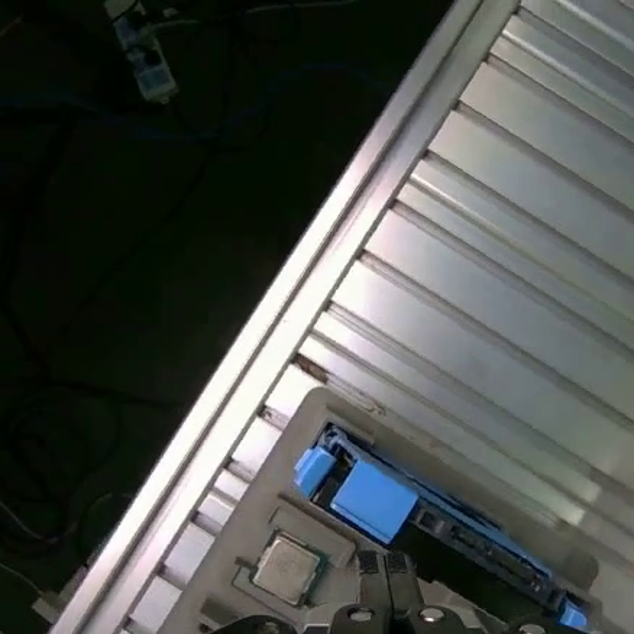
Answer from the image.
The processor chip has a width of 0.034 meters.
